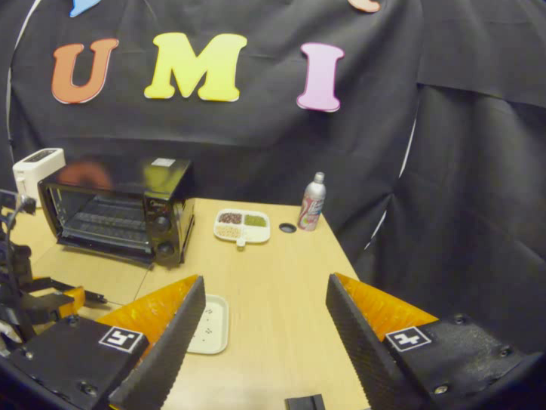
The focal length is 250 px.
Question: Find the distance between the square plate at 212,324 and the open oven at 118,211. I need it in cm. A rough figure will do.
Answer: 44

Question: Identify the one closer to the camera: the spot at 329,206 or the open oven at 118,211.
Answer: open oven at 118,211

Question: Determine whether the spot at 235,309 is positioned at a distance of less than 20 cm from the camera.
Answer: No

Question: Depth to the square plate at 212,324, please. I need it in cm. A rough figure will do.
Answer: 39

